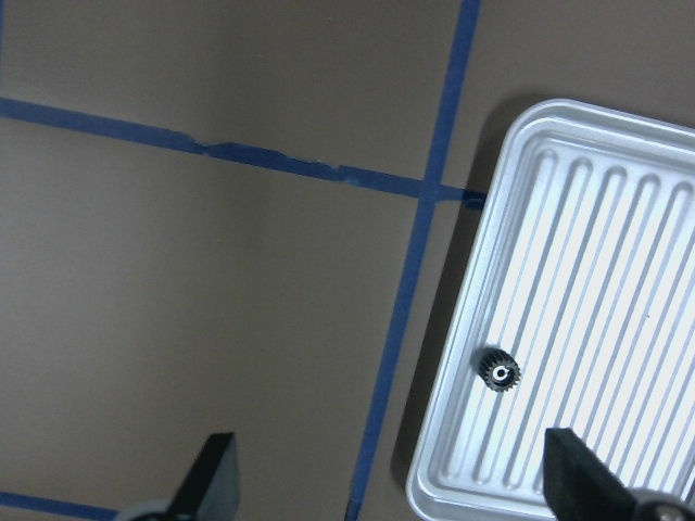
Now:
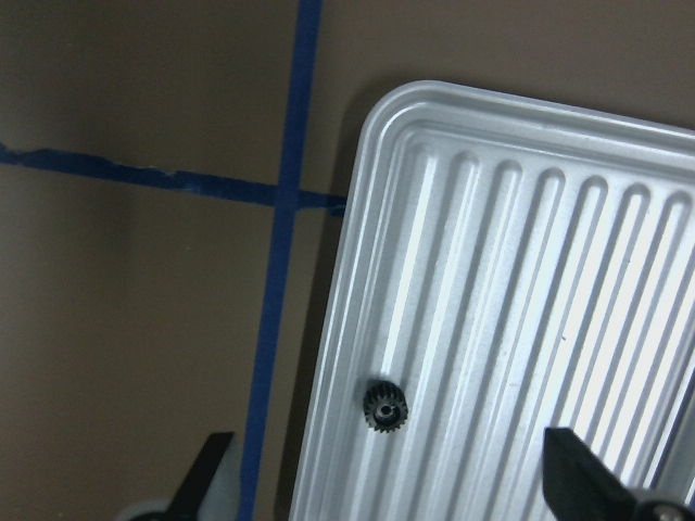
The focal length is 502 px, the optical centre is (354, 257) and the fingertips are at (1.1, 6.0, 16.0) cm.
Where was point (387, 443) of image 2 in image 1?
[500, 401]
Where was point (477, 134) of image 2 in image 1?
[590, 143]
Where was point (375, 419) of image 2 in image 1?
[492, 380]
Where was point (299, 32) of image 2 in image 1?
[453, 55]
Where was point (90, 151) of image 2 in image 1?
[268, 146]
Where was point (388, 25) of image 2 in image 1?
[527, 52]
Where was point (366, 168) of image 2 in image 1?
[502, 168]
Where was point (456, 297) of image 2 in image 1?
[564, 280]
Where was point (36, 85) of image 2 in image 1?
[229, 89]
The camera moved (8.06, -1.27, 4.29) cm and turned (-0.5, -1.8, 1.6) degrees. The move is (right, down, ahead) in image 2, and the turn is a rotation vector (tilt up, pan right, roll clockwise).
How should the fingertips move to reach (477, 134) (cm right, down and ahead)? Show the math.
In image 1: (590, 143)
Lens distortion: small
Corrected for the turn = (590, 143) rotated by (0.5, 1.8, -1.6) degrees = (607, 130)
Shift in x = 607 - 477 = 130 px
Pixels from centre = 607 - 354 = 253 px
Depth = (focal length * move right - pixels from centre * move ahead) / shift = (502 * 8.06 - 253 * 4.29) / 130 = (4046.12 - 1085.37) / 130 = 2960.75 / 130 = 22.8 cm
Right of the camera = (x - centre x) * depth / focal length = (477 - 354) * 22.8 / 502 = 5.6 cm
Down from the camera = (y - centre y) * depth / focal length = (134 - 257) * 22.8 / 502 = -5.6 cm
From the fingertips = (right, down, depth) - fingertips = (5.6, -5.6, 22.8) - (1.1, 6.0, 16.0) = (4.5, -11.6, 6.8) cm
Would closing now pinch that exact spot? no
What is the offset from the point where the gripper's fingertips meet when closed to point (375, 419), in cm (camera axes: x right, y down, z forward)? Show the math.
In image 1: (492, 380)
Lens distortion: small
Corrected for the turn = (492, 380) rotated by (0.5, 1.8, -1.6) degrees = (512, 372)
Shift in x = 512 - 375 = 137 px
Pixels from centre = 512 - 354 = 158 px
Depth = (focal length * move right - pixels from centre * move ahead) / shift = (502 * 8.06 - 158 * 4.29) / 137 = (4046.12 - 677.82) / 137 = 3368.3 / 137 = 24.6 cm
Right of the camera = (x - centre x) * depth / focal length = (375 - 354) * 24.6 / 502 = 1.0 cm
Down from the camera = (y - centre y) * depth / focal length = (419 - 257) * 24.6 / 502 = 7.9 cm
From the fingertips = (right, down, depth) - fingertips = (1.0, 7.9, 24.6) - (1.1, 6.0, 16.0) = (-0.1, 1.9, 8.6) cm
Would closing now pinch that exact spot? no
